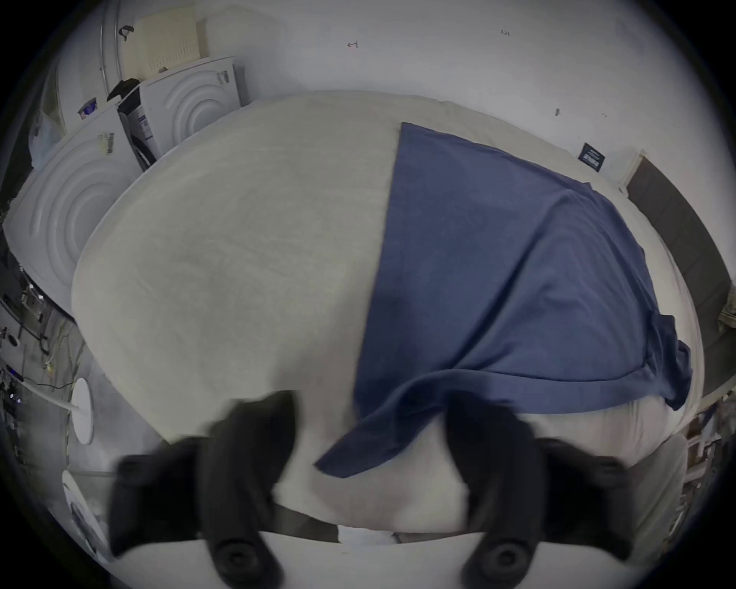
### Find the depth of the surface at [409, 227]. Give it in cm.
The depth is 20.2 cm.

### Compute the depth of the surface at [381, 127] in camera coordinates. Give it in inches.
Looks like 13.7 in.

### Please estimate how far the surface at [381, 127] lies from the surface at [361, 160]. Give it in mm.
170 mm or so.

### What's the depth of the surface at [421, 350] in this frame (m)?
Somewhere near 0.142 m.

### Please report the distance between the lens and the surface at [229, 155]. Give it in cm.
It's roughly 29.9 cm from the lens.

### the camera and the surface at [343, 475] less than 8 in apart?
yes

